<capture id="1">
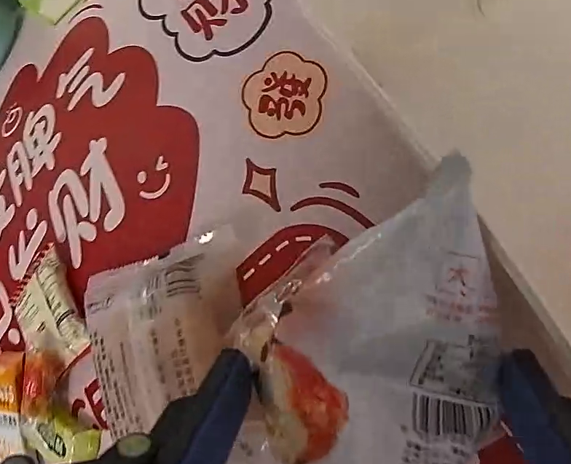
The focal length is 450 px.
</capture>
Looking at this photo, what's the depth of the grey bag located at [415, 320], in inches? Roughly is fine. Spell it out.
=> four inches
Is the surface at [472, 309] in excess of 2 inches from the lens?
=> yes
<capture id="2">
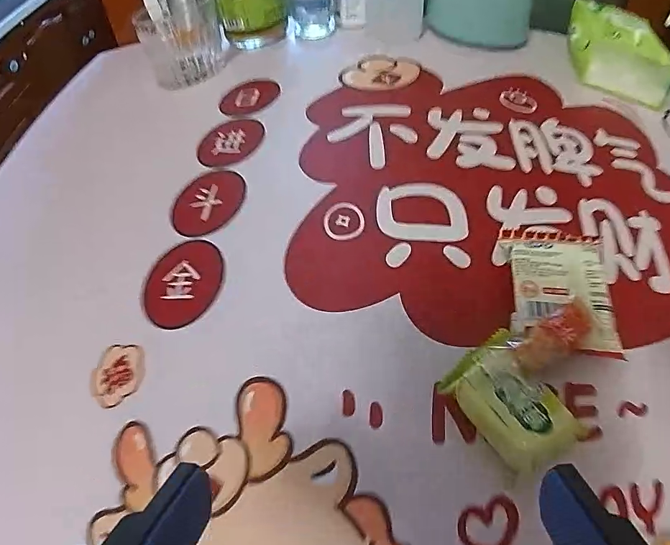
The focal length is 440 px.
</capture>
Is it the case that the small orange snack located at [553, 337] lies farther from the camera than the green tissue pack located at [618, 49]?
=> no
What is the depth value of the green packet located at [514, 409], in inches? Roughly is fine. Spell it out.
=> seven inches
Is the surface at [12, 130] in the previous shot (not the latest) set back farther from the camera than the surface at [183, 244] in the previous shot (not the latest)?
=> yes
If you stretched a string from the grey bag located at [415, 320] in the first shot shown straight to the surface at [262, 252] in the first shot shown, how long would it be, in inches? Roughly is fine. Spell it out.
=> five inches
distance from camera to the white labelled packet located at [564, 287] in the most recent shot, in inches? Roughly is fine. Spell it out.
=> eight inches
